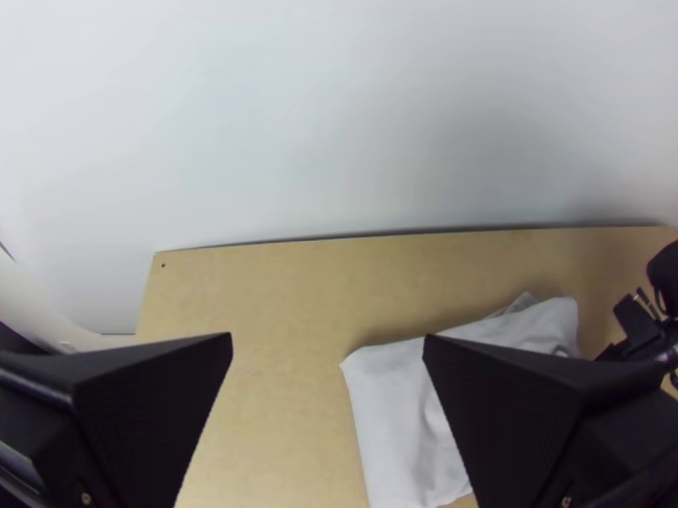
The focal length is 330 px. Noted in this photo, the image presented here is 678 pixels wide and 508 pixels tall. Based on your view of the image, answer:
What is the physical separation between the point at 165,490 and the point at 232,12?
32.0cm

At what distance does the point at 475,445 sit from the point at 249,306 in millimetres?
381

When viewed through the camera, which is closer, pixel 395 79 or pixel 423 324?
pixel 395 79

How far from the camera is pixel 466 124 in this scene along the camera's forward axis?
0.352 metres

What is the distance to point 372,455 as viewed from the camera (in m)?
0.301

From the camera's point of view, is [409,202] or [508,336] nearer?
[508,336]

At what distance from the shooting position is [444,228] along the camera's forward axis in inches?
20.10

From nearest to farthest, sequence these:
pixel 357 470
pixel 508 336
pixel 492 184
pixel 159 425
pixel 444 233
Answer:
pixel 159 425 → pixel 357 470 → pixel 508 336 → pixel 492 184 → pixel 444 233

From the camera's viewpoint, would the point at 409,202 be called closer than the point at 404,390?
No

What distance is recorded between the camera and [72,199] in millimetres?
352

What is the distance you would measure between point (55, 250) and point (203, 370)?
60.0 cm

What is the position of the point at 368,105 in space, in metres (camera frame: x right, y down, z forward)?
(0.033, -0.159, 0.323)

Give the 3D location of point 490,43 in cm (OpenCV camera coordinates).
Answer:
(16.1, -22.1, 26.2)

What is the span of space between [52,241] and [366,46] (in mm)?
581

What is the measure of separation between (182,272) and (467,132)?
0.441 metres

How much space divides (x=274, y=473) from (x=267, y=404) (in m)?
0.083

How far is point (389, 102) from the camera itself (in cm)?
32.2

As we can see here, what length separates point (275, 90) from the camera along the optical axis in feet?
0.965

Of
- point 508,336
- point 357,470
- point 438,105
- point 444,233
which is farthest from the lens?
point 444,233

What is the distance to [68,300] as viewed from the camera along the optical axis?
0.578 metres

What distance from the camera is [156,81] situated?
255 mm

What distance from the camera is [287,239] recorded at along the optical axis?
49.0 cm

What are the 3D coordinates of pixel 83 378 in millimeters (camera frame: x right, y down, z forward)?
(-43, 21, 40)
